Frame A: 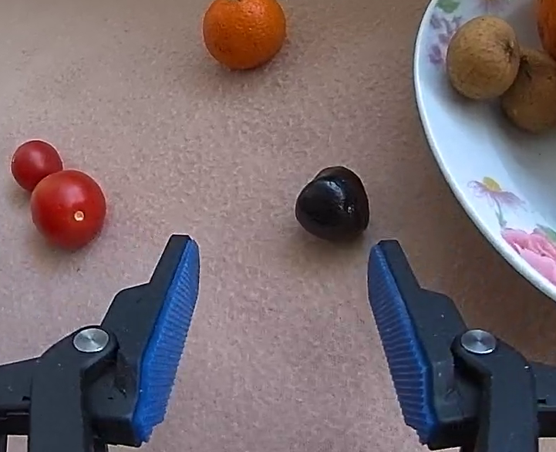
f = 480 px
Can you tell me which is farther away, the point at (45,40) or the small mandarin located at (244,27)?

the point at (45,40)

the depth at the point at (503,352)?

roughly 0.076 m

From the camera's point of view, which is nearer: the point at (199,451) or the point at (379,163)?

the point at (199,451)

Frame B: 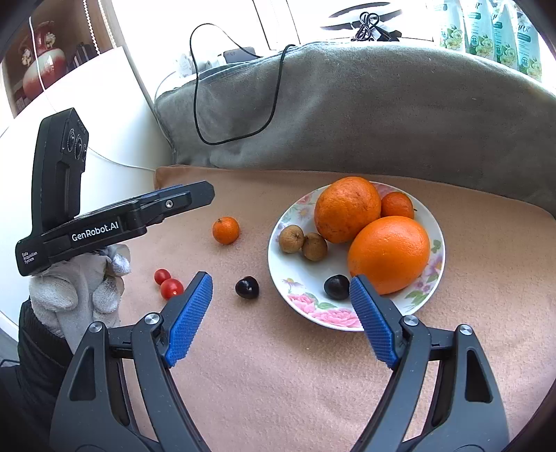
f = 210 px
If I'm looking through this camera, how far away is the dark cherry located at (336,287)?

roughly 0.180 m

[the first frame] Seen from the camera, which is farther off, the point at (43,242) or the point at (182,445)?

the point at (43,242)

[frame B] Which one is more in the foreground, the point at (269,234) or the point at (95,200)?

the point at (269,234)

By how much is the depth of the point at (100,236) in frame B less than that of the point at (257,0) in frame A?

0.095 m

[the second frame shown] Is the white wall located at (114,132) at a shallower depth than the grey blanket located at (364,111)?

no

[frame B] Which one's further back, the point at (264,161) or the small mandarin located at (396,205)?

the point at (264,161)

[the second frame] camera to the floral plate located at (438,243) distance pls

roughly 0.164 m

